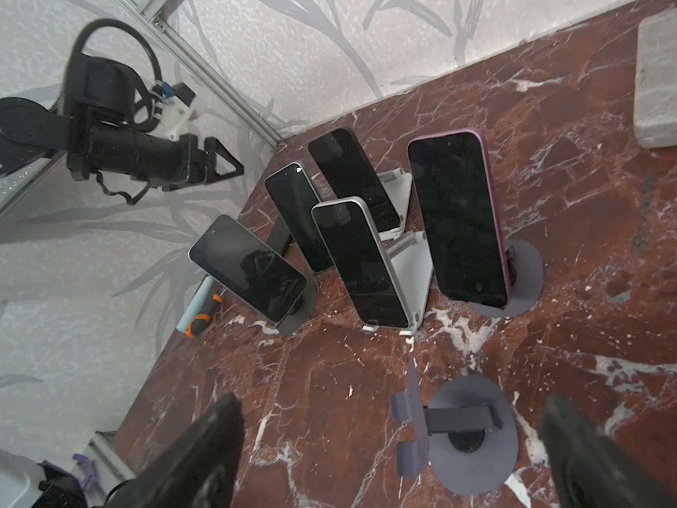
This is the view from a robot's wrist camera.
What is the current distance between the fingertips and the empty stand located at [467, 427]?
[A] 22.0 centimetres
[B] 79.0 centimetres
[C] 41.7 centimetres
[A]

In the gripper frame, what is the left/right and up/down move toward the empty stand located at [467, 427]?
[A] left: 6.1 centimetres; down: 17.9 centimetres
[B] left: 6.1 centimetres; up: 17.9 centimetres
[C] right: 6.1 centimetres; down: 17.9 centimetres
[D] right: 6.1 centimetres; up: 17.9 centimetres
[C]

